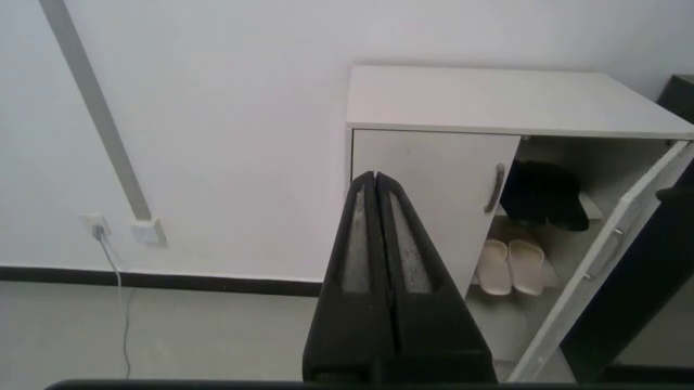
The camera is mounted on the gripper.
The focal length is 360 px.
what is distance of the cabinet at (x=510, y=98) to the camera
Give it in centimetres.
55.9cm.
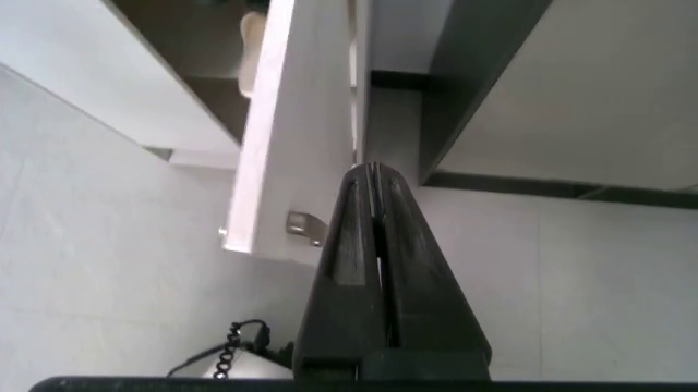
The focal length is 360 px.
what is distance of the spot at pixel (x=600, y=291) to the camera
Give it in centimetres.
95.3cm.
